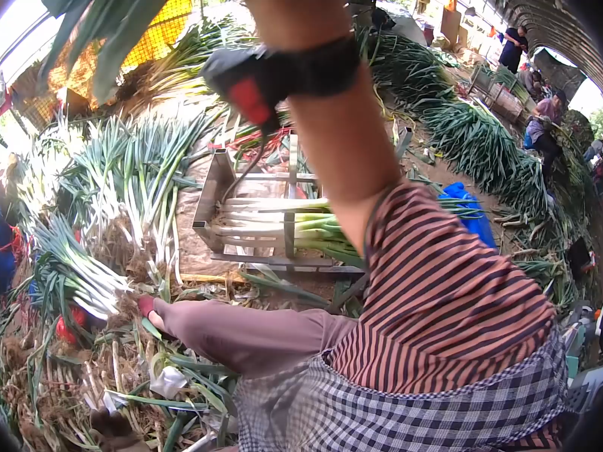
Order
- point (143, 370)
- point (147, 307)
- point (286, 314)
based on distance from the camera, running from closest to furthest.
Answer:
point (286, 314) < point (143, 370) < point (147, 307)

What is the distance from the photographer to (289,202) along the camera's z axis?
77.7 cm

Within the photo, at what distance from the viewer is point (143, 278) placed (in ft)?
2.59

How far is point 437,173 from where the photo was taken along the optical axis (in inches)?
47.37

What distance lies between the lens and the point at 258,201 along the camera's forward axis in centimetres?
76.0

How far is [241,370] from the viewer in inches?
16.99

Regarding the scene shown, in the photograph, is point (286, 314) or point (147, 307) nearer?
point (286, 314)

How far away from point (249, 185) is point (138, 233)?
568mm

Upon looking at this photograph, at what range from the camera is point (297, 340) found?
427 mm

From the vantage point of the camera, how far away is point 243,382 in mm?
413

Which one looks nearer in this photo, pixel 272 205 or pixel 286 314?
pixel 286 314

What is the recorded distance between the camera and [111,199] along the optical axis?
784mm

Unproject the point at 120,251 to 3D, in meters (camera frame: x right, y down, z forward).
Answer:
(-0.829, 0.119, 0.823)

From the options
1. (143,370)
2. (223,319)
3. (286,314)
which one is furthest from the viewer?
(143,370)

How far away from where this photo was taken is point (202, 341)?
0.40 metres

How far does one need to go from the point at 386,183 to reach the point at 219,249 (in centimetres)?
61.7

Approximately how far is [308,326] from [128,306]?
73.5cm

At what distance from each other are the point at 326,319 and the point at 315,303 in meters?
0.36

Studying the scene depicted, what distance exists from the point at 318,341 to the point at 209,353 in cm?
23.3

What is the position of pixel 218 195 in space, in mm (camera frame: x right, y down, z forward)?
(-292, -106, 775)

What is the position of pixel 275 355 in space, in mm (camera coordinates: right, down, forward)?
(-50, 263, 414)

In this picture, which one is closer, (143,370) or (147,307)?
(143,370)

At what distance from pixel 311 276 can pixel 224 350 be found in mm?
527
